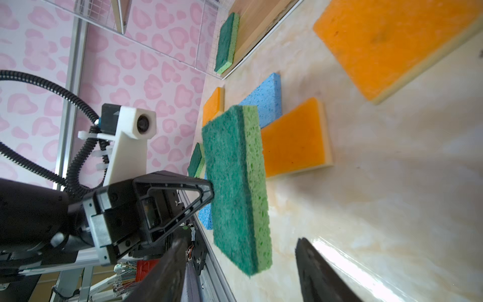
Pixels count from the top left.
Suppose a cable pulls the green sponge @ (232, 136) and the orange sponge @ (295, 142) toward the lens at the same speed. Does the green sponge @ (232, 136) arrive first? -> Yes
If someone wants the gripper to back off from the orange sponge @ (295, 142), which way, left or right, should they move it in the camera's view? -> Left
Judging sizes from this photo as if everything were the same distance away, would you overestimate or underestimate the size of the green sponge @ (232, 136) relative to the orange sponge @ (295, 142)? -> Overestimate
